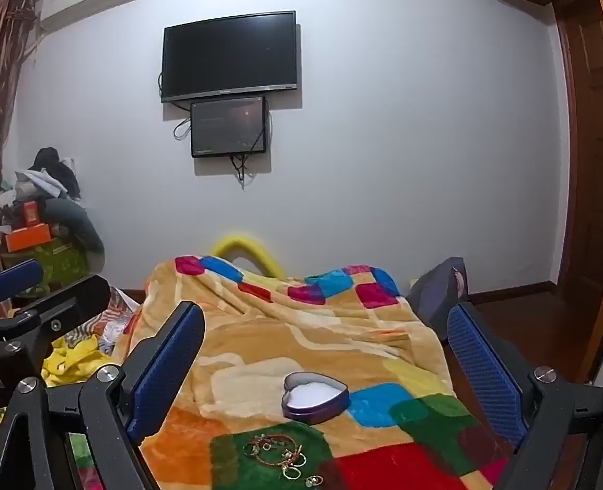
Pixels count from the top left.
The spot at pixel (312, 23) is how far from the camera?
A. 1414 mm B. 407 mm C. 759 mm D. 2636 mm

A. 1414 mm

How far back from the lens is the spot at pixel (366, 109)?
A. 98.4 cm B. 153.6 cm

B. 153.6 cm

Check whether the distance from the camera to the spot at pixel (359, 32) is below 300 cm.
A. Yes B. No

A. Yes

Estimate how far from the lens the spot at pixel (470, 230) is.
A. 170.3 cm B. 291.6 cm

A. 170.3 cm

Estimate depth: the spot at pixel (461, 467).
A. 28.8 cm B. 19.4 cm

A. 28.8 cm

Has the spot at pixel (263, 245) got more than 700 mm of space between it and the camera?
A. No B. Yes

B. Yes

